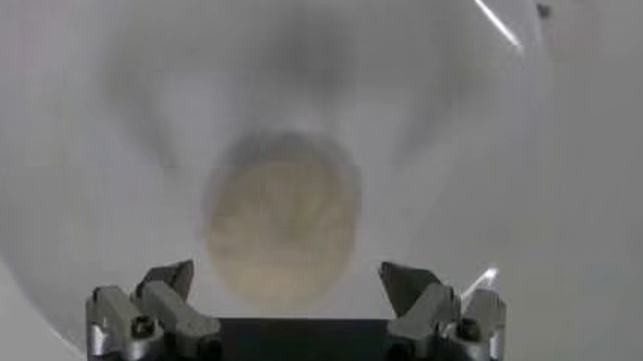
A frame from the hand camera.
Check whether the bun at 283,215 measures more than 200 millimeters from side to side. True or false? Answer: false
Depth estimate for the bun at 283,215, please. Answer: The bun at 283,215 sits about 0.283 meters away.
